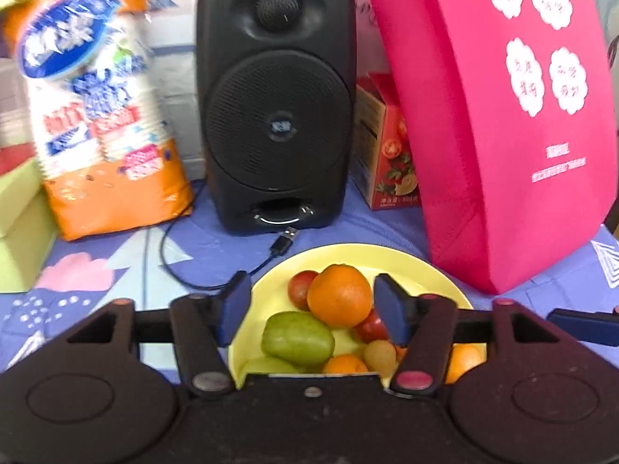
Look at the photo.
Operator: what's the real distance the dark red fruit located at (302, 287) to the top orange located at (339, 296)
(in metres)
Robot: Around 0.040m.
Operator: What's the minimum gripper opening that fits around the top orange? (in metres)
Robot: Roughly 0.044m.
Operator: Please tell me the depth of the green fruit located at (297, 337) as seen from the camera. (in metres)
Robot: Its depth is about 0.204m.
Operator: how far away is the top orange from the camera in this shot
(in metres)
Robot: Around 0.212m.
